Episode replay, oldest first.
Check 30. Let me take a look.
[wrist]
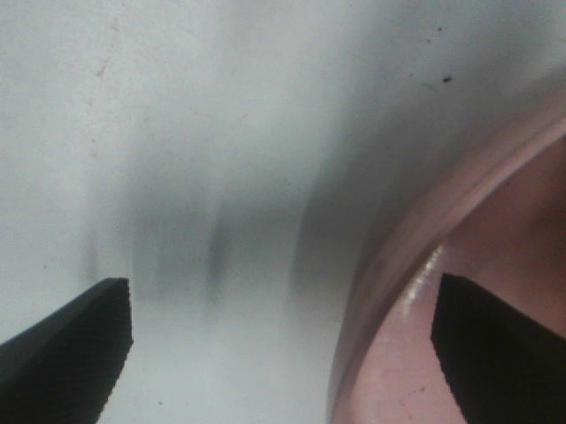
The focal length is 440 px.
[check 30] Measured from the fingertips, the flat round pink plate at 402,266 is 4.1 cm away.
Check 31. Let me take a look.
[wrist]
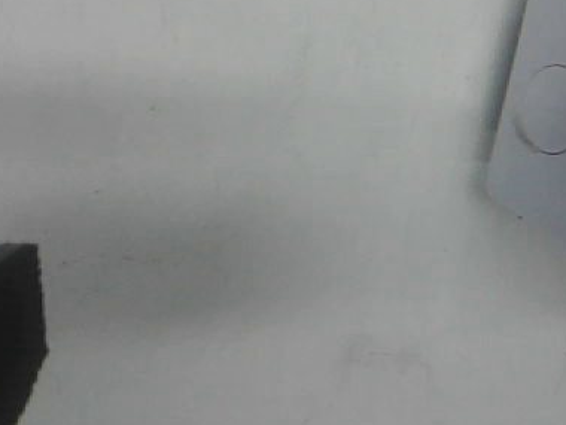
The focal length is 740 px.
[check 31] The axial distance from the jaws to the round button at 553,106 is 17.2 cm.
